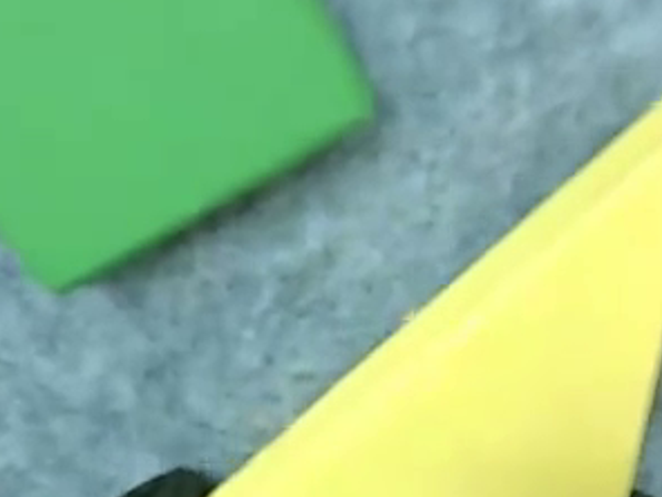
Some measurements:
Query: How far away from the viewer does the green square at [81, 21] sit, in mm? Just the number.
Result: 83
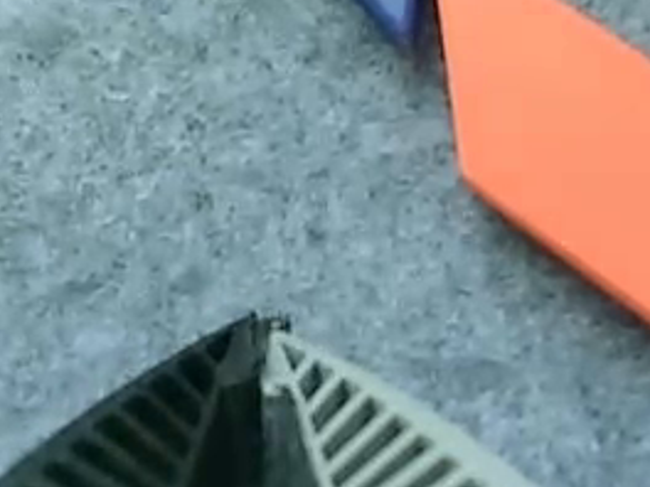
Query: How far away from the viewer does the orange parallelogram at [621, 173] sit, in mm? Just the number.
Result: 131
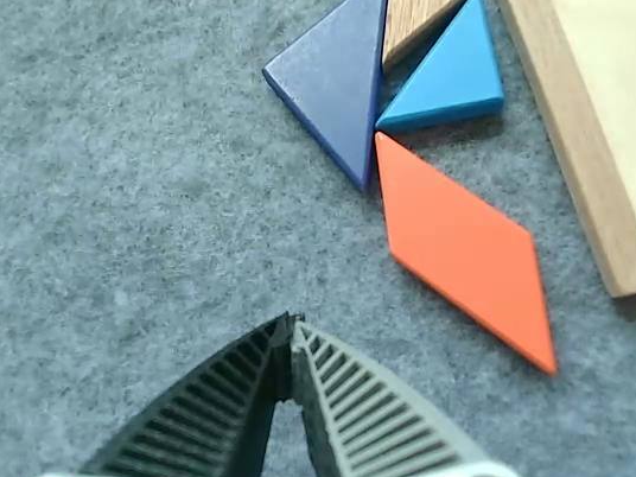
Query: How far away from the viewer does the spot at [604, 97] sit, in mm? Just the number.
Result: 140
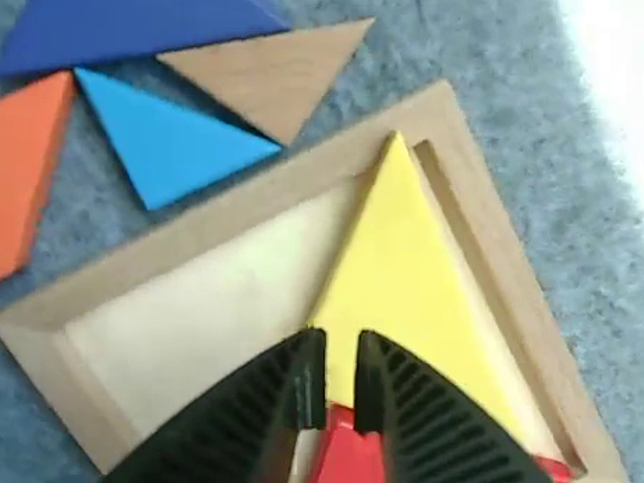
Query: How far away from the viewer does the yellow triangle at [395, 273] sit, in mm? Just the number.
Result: 155
